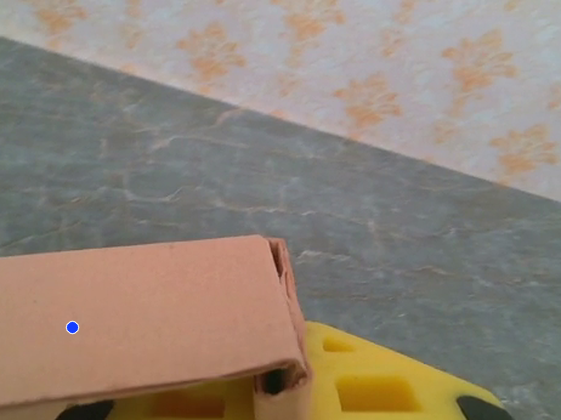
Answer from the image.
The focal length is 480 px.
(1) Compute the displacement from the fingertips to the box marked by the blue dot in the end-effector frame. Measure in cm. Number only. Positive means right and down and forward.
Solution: (-2.7, -2.8, -2.4)
